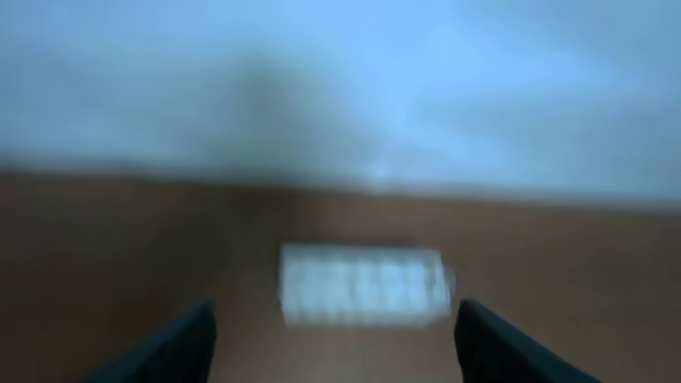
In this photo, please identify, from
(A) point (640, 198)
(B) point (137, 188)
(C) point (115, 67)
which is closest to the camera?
(C) point (115, 67)

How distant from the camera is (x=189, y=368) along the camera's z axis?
0.080m

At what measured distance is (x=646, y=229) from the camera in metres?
0.558

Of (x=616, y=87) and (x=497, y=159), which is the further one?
(x=497, y=159)

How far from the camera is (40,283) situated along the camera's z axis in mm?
423

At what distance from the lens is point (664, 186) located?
20.29 inches

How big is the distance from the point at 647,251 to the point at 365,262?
0.480 m

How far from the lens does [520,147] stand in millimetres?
444

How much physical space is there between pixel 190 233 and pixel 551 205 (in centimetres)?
56.3

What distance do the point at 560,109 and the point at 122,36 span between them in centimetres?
45.8

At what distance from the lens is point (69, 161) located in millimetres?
487

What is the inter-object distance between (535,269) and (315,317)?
0.329 m

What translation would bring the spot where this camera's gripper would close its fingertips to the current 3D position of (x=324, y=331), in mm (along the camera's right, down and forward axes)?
(-13, 139, 334)

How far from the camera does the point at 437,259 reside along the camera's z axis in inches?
19.48

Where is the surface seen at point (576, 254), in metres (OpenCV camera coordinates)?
(0.369, 0.095, 0.521)

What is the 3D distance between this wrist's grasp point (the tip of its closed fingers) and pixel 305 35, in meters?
0.282

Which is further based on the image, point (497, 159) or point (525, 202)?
point (525, 202)

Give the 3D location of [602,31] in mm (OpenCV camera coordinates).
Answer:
(239, -144, 304)

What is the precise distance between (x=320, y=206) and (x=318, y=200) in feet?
0.036

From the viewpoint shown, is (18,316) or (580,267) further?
(580,267)

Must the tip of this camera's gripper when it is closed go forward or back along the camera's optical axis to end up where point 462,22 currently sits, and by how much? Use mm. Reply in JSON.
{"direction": "forward", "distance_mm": 203}

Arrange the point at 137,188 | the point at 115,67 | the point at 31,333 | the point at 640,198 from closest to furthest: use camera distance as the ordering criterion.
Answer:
1. the point at 115,67
2. the point at 31,333
3. the point at 137,188
4. the point at 640,198

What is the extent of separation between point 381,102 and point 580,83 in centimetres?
20.5

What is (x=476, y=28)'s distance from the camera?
0.305 m

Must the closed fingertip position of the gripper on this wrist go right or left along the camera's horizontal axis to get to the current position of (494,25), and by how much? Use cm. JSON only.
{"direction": "right", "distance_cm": 14.1}

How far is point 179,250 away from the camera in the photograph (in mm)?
462

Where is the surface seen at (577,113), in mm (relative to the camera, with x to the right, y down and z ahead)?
(277, -90, 389)
